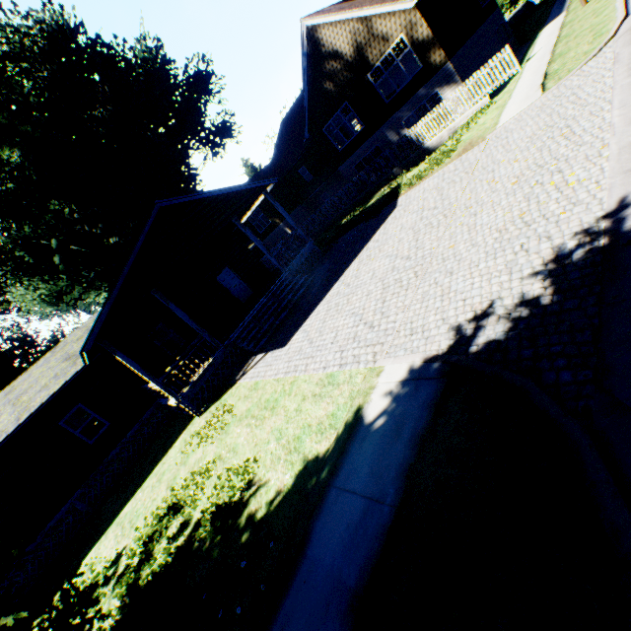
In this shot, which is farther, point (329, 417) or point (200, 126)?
point (200, 126)

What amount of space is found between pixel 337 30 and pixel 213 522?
25218 mm

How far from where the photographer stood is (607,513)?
2.21 metres

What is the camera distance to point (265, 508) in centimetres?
520

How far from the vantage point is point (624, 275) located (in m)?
3.50

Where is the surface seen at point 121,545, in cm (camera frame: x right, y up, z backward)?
(-523, -621, -852)

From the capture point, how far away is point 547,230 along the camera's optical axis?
16.3 feet

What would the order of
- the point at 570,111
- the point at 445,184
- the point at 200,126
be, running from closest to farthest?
the point at 570,111, the point at 445,184, the point at 200,126

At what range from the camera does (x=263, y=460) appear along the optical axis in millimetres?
6332

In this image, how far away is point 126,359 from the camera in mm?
11039

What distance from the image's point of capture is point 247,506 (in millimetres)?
5605

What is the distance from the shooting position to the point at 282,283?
606 inches

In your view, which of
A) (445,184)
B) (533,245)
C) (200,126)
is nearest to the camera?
(533,245)

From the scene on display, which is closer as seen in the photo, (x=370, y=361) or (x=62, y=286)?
(x=370, y=361)

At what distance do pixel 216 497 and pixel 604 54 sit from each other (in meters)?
14.9

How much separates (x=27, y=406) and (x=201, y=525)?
11570 millimetres

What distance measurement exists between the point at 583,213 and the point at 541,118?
5.71 metres

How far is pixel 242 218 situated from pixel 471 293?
50.5 ft

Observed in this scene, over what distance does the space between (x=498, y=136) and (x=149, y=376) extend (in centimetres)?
1433

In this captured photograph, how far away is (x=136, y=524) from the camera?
8867mm

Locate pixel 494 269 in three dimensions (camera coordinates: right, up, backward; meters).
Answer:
(2.96, 0.76, -5.21)

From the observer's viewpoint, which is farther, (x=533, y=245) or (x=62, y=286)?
(x=62, y=286)

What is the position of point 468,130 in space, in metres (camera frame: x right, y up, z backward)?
(6.72, 8.10, -13.83)
